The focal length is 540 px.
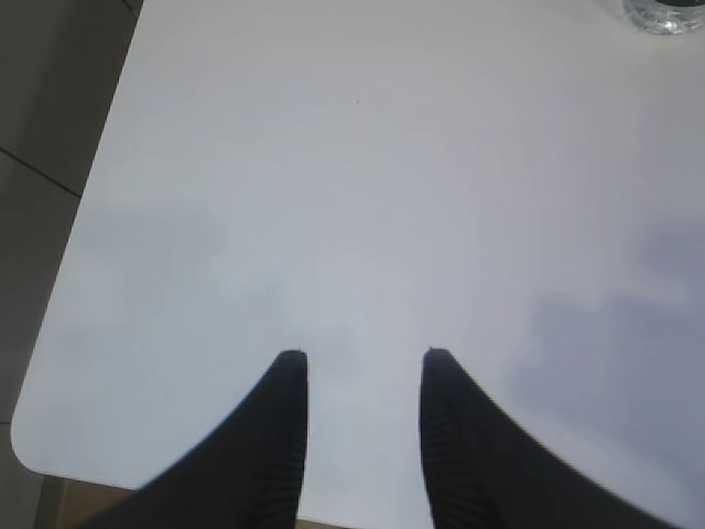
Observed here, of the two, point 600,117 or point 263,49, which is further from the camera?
point 263,49

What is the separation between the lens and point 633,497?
0.264 meters

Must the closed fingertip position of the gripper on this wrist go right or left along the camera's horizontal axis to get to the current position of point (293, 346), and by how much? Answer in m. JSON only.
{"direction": "left", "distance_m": 0.037}

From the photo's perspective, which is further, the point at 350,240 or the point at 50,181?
the point at 50,181

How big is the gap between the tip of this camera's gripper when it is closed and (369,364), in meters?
0.191

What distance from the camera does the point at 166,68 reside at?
41.2 cm

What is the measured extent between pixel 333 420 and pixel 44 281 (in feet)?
2.082

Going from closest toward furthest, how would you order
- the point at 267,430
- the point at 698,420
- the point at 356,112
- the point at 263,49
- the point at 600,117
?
the point at 267,430, the point at 698,420, the point at 600,117, the point at 356,112, the point at 263,49

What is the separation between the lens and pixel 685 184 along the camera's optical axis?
309 mm

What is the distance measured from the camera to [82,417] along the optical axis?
1.090 ft

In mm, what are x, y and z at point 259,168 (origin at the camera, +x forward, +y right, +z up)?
(366, -63, 54)

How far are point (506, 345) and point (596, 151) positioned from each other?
130 mm

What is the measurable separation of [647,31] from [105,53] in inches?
35.57

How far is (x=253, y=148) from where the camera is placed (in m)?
0.372

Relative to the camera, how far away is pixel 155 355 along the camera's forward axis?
33.6cm

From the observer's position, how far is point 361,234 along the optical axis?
1.102 ft

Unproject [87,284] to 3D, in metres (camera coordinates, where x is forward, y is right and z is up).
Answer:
(0.362, -0.176, -0.024)

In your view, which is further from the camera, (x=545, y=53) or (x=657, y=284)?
(x=545, y=53)

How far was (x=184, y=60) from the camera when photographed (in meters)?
0.411

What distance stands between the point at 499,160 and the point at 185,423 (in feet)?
0.805

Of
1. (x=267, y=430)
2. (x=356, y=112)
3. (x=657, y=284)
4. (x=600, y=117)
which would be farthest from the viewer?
(x=356, y=112)

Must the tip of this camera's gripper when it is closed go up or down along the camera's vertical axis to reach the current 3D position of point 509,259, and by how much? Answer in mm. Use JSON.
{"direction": "up", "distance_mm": 25}

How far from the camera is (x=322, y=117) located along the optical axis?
0.370 metres

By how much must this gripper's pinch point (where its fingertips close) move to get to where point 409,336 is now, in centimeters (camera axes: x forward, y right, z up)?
(18.9, 3.0, -1.9)

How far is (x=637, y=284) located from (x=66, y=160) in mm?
820

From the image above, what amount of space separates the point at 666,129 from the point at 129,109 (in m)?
0.362

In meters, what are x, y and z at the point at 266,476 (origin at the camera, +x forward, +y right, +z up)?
(0.075, -0.012, -0.032)
